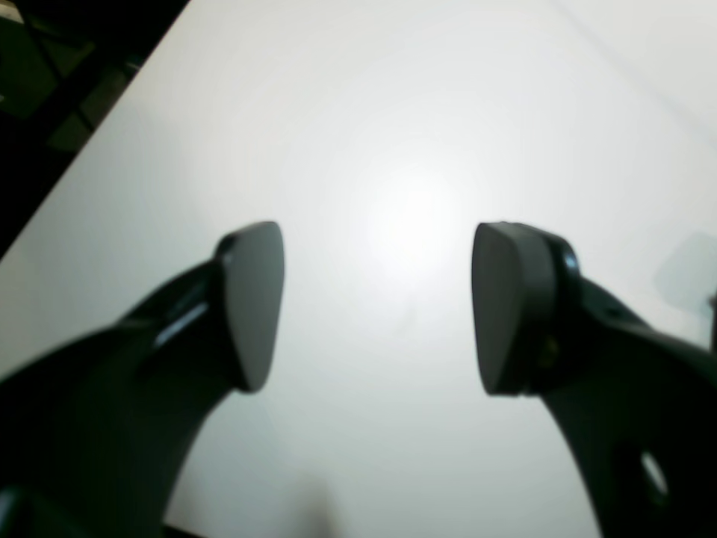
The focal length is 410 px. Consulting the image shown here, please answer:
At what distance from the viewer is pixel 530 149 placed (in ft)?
1.018

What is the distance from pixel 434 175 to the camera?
30.3cm

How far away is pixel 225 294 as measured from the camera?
8.1cm

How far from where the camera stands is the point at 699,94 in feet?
1.076

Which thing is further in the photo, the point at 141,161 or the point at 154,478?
the point at 141,161

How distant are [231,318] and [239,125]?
0.902 feet

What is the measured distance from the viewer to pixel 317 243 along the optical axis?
0.286 meters

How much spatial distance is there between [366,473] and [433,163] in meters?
0.218

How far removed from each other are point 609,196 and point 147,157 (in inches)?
13.64

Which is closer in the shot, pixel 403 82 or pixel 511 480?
pixel 511 480

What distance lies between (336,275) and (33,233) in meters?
0.209

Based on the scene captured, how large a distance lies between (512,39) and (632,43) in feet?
0.363

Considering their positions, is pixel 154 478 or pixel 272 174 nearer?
pixel 154 478

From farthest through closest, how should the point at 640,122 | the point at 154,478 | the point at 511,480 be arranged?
the point at 640,122 → the point at 511,480 → the point at 154,478

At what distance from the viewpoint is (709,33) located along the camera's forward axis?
0.355 meters

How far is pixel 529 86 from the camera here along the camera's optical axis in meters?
0.333

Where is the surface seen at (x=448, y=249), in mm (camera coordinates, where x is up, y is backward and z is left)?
(14, -282, -63)

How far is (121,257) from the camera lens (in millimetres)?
282

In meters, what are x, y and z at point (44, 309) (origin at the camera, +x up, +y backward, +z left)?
(-0.026, -0.268, 0.200)

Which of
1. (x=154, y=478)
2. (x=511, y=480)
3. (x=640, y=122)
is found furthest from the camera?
(x=640, y=122)

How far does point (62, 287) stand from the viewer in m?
0.274

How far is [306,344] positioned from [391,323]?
0.056 metres

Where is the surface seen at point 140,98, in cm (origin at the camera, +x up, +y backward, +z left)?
(13.5, -33.1, 17.2)
